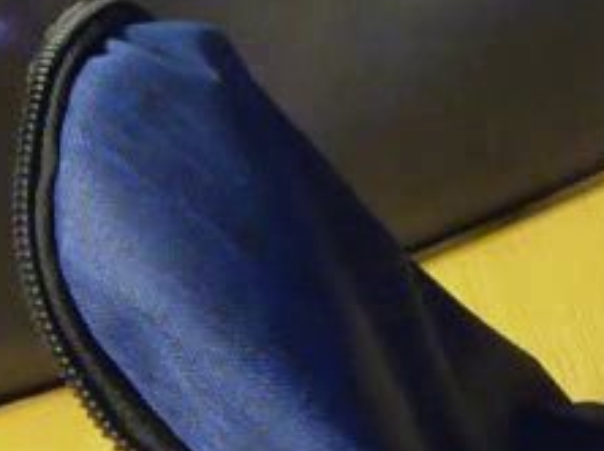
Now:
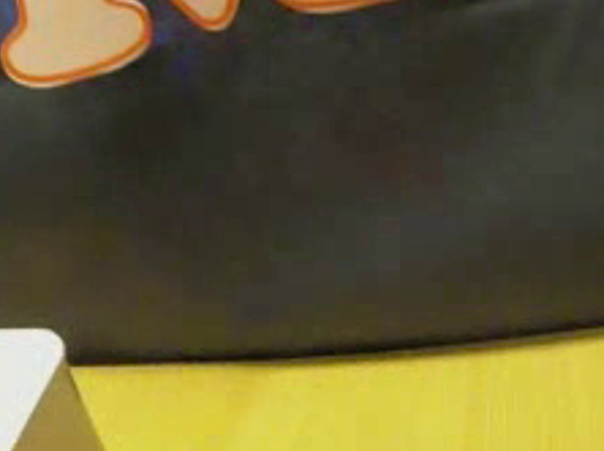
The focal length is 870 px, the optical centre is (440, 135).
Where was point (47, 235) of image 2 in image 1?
out of view
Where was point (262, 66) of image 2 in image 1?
out of view
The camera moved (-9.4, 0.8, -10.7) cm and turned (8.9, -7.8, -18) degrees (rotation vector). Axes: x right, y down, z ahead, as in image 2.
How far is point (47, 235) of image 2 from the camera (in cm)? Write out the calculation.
Same point in image 1: out of view, so can't triangulate
Estimated depth ≈ 67.5 cm
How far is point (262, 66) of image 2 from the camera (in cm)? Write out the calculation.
Same point in image 1: out of view, so can't triangulate
Estimated depth ≈ 59.1 cm
